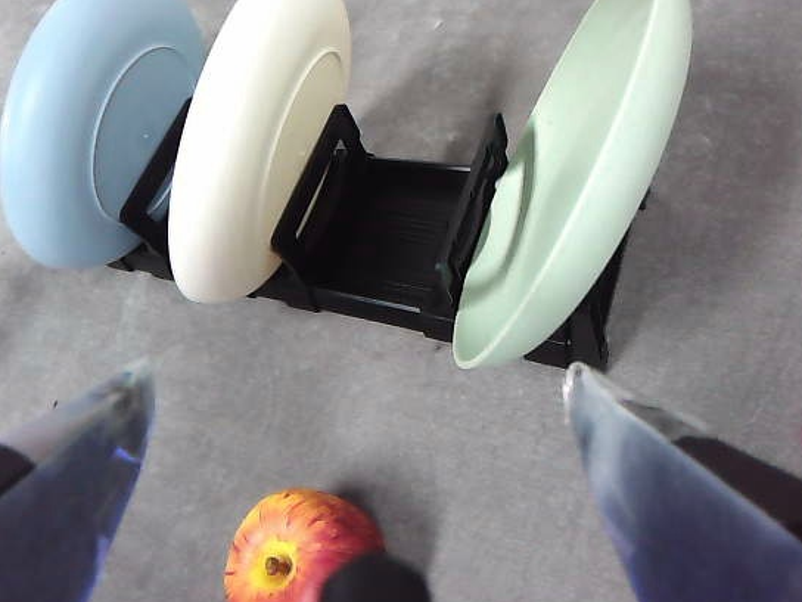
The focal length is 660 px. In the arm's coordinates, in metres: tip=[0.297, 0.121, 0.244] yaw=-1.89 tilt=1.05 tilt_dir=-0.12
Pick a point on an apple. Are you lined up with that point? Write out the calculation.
Apple: pixel (297, 549)
Going straight down, the gripper lands at: (517, 596)
Offset right in the picture ≈ -0.087 m
Offset up in the picture ≈ 0.012 m
Picture right, in the arm's axes = (cos(yaw), sin(yaw)) = (cos(-1.89), sin(-1.89)) = (-0.314, -0.949)
Picture up, in the arm's axes = (-sin(yaw), cos(yaw)) = (0.949, -0.314)
Move = offset right × picture right + offset up × picture up = -0.087 × (-0.314, -0.949) + 0.012 × (0.949, -0.314) = (0.039, 0.079) m
Target = tip + move = (0.297, 0.121) + (0.039, 0.079) = (0.336, 0.200) m
Distance to move = √(0.039² + 0.079²) = 0.088 m
Lined up (within 0.02 m)? 0.088 ≥ 0.02, so no
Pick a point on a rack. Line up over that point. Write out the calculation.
Rack: pixel (382, 229)
Going straight down, the gripper lands at: (517, 596)
Offset right in the picture ≈ -0.057 m
Offset up in the picture ≈ 0.220 m
Picture right, in the arm's axes = (cos(yaw), sin(yaw)) = (cos(-1.89), sin(-1.89)) = (-0.314, -0.949)
Picture up, in the arm's axes = (-sin(yaw), cos(yaw)) = (0.949, -0.314)
Move = offset right × picture right + offset up × picture up = -0.057 × (-0.314, -0.949) + 0.220 × (0.949, -0.314) = (0.227, -0.015) m
Target = tip + move = (0.297, 0.121) + (0.227, -0.015) = (0.524, 0.106) m
Distance to move = √(0.227² + (-0.015)²) = 0.227 m
Lined up before moving (within 0.02 m)? 0.227 ≥ 0.02, so no
